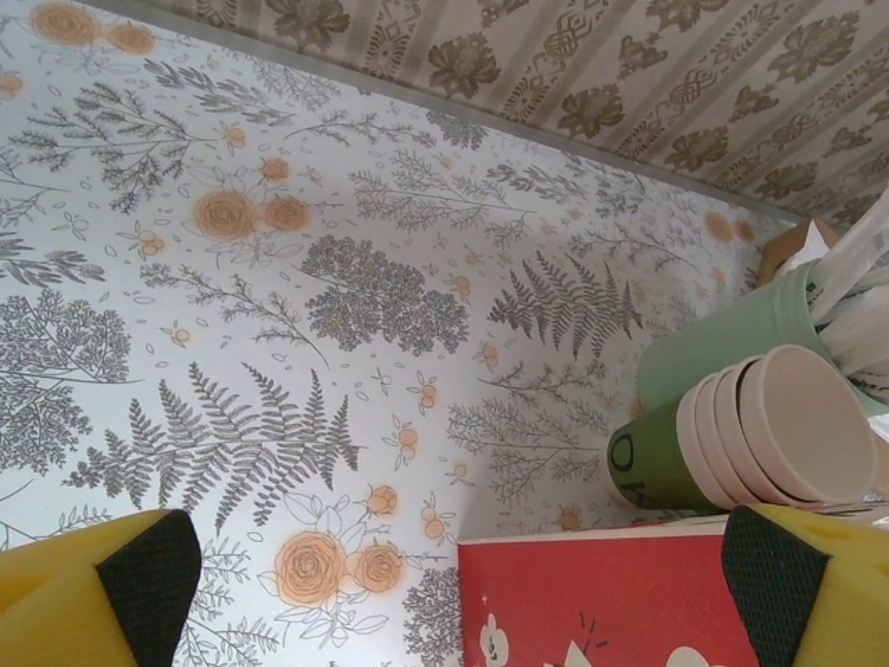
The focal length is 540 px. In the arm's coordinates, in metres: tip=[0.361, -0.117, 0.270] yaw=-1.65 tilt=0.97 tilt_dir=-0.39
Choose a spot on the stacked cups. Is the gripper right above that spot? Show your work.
Stacked cups: pixel (757, 432)
Spot straight below the gripper: (278, 576)
Error right in the image: about 0.217 m
Error up in the image: about 0.064 m
Image right, in the arm's axes = (cos(yaw), sin(yaw)) = (cos(-1.65), sin(-1.65)) = (-0.079, -0.997)
Image up, in the arm's axes = (-sin(yaw), cos(yaw)) = (0.997, -0.079)
Move = error right * image right + error up * image up = 0.217 * (-0.079, -0.997) + 0.064 * (0.997, -0.079) = (0.047, -0.221) m
Goal = tip + move = (0.361, -0.117) + (0.047, -0.221) = (0.408, -0.338) m
Distance to move = sqrt(0.047^2 + (-0.221)^2) = 0.226 m
Lined up (within 0.02 m)? 0.226 >= 0.02, so no
